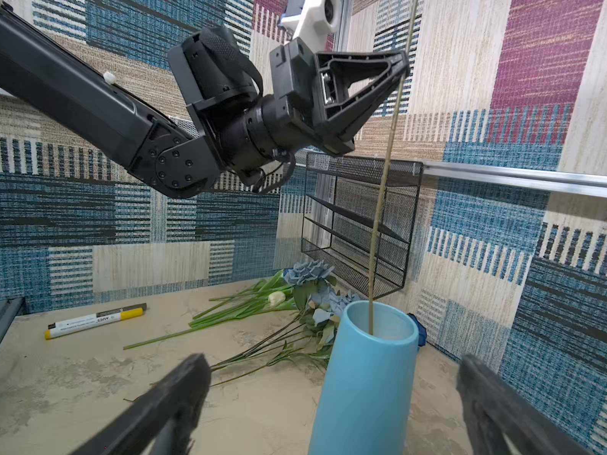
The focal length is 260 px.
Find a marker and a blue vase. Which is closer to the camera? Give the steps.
Marker: pixel (70, 326), depth ≈ 46.8 cm
Blue vase: pixel (360, 426), depth ≈ 21.6 cm
Compare the depths: 21.6 < 46.8
Answer: blue vase
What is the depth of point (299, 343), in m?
0.538
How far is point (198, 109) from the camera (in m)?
0.250
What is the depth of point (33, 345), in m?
0.432
